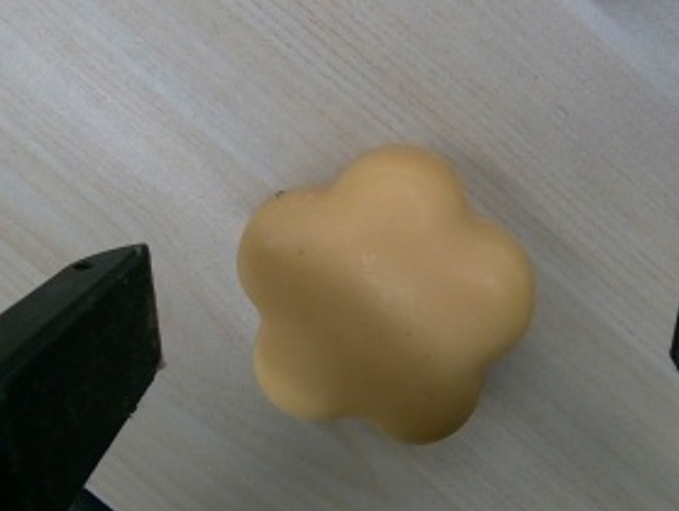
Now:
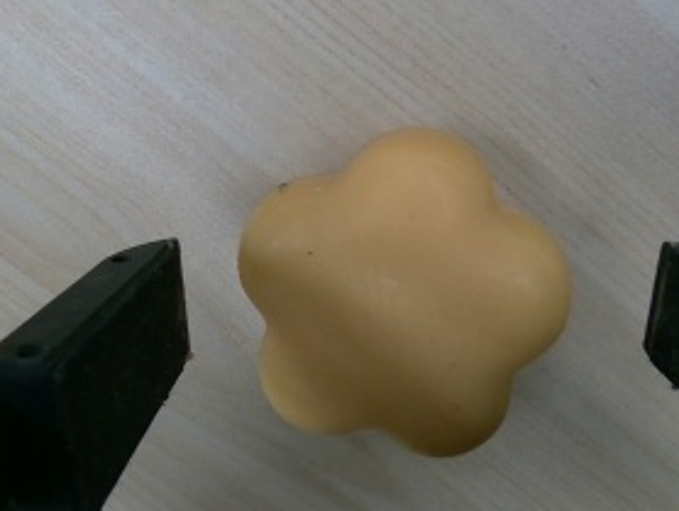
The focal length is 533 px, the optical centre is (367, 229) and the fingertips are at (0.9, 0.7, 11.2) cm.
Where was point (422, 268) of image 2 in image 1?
[400, 268]
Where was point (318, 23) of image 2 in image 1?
[317, 51]
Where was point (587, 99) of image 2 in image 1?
[556, 124]
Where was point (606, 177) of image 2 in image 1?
[574, 194]
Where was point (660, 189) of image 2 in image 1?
[623, 207]
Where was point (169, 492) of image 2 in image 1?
[165, 483]
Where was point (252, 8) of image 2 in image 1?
[258, 37]
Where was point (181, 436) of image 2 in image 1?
[179, 429]
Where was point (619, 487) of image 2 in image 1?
[587, 487]
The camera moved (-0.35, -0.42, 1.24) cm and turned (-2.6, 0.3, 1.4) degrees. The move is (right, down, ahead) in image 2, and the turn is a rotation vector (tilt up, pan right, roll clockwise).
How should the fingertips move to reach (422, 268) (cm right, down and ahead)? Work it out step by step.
Same point in image 1: (400, 268)
Lens distortion: small
Without the rotation = (400, 268) rotated by (2.6, -0.3, -1.4) degrees = (398, 243)
Shift in y = 243 − 268 = -25 px
Pixels from centre = 243 − 229 = 14 px
Depth = (focal length × move down − pixels from centre × move ahead) / shift = (533 × (-0.42) − 14 × 1.24) / (-25) = (-223.86 − 17.36) / (-25) = -241.22 / (-25) = 9.6 cm
Right of the camera = (x − centre x) × depth / focal length = (422 − 367) × 9.6 / 533 = 1.0 cm
Down from the camera = (y − centre y) × depth / focal length = (268 − 229) × 9.6 / 533 = 0.7 cm
From the fingertips = (right, down, depth) − fingertips = (1.0, 0.7, 9.6) − (0.9, 0.7, 11.2) = (0.1, 0.0, -1.6) cm
If I closed now, would that point be between the fingertips? yes
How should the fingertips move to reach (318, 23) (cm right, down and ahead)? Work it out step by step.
Same point in image 1: (317, 51)
Lens distortion: small
Without the rotation = (317, 51) rotated by (2.6, -0.3, -1.4) degrees = (309, 25)
Shift in x = 309 − 318 = -9 px, too small to triangulate
Depth ≈ 12.1 cm
Right of the camera = (x − centre x) × depth / focal length = (318 − 367) × 12.1 / 533 = -1.1 cm
Down from the camera = (y − centre y) × depth / focal length = (23 − 229) × 12.1 / 533 = -4.7 cm
From the fingertips = (right, down, depth) − fingertips = (-1.1, -4.7, 12.1) − (0.9, 0.7, 11.2) = (-2.0, -5.4, 0.9) cm
If I closed now, would that point be between the fingertips? no
